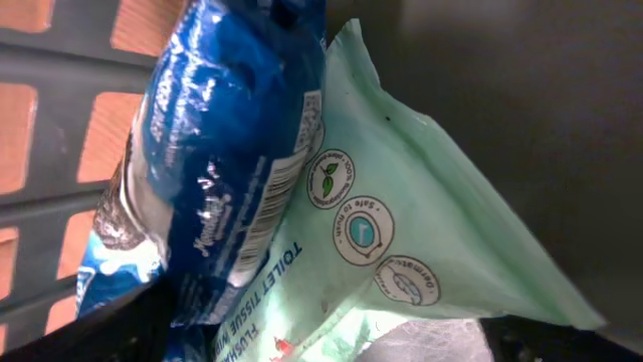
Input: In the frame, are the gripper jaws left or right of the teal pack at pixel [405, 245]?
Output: left
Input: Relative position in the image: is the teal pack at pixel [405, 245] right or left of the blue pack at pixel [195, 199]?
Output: right
